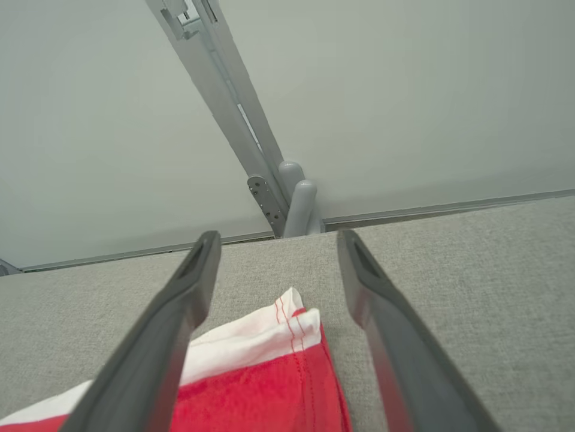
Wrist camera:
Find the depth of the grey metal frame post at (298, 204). Around 54.0 cm.
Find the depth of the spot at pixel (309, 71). Around 38.8 cm.
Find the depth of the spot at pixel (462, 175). Around 49.5 cm.
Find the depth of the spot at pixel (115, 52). Around 37.0 cm.
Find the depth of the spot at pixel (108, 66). Around 38.5 cm.
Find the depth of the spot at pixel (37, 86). Around 41.1 cm.
